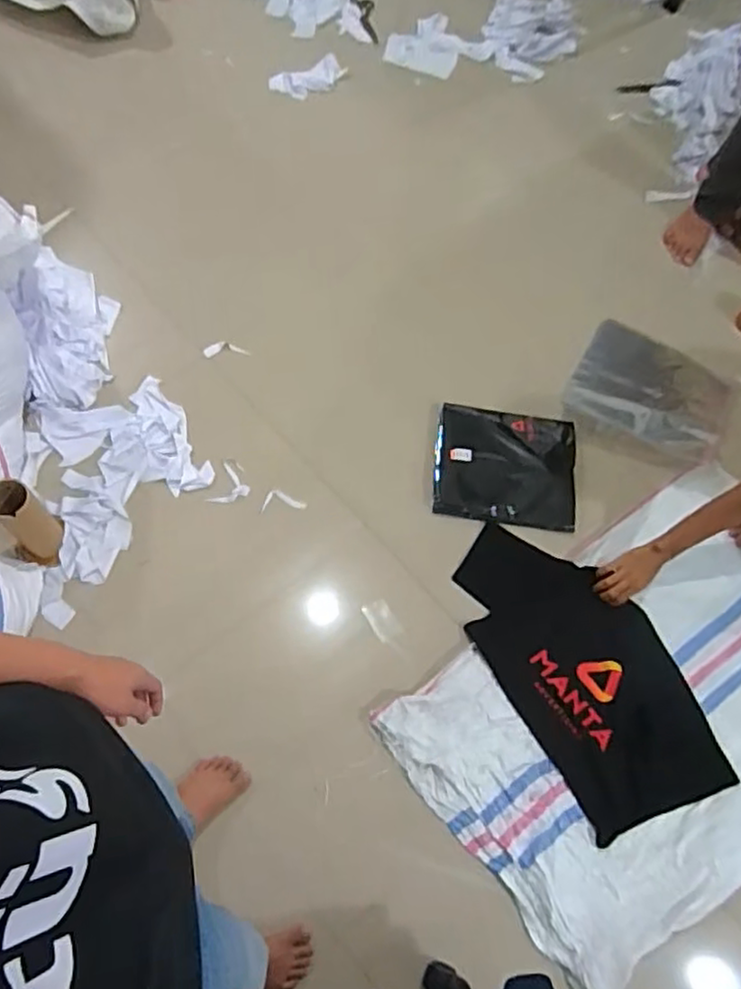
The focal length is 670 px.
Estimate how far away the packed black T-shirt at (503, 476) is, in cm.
159.9
